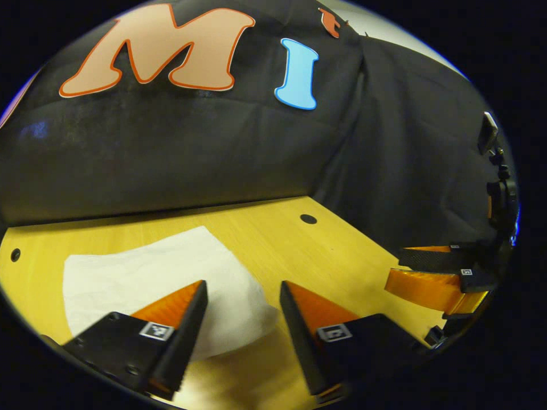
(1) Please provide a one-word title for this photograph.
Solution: Gripper
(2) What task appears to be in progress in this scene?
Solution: Handling a white cloth
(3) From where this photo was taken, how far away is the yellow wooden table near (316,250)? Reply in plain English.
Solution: Somewhere near 397 millimeters.
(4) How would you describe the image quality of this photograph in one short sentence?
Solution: The image has strong fisheye distortion with dark, vignetted corners.
